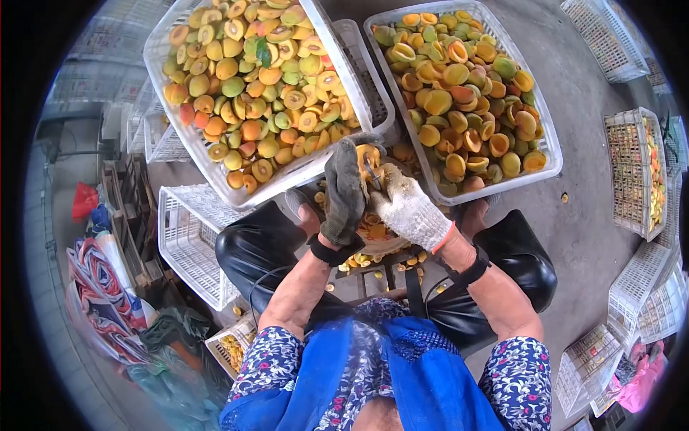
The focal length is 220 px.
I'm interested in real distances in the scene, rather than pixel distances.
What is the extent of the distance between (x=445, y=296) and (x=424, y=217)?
253mm

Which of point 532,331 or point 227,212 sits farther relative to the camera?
point 227,212

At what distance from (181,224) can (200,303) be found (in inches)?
24.38

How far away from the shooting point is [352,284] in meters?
0.796

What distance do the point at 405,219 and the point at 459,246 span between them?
0.267 feet

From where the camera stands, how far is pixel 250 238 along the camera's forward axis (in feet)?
1.366

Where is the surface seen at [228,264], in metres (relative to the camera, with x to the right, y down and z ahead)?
(-0.269, 0.086, 0.389)

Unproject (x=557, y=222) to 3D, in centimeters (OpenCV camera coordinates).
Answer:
(75.1, 0.1, 59.0)

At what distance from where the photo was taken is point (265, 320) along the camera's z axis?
1.001ft

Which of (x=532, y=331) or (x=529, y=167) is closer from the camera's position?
(x=532, y=331)

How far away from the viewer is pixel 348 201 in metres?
0.275

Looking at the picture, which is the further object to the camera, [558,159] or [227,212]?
[227,212]

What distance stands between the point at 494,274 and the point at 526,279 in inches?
3.98

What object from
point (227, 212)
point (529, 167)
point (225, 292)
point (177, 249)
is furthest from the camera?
point (177, 249)

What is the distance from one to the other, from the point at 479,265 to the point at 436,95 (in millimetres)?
328

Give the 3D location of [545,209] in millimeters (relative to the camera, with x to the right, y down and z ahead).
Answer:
(685, -49, 602)

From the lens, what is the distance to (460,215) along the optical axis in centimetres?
67.2

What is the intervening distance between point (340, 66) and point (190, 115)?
0.347 m

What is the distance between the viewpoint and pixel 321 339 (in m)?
0.255

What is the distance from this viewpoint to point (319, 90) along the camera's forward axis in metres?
0.395

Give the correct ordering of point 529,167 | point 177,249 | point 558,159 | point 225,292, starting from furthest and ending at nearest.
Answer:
1. point 177,249
2. point 225,292
3. point 529,167
4. point 558,159

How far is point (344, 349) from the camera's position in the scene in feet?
0.787

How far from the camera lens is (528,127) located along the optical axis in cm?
35.7
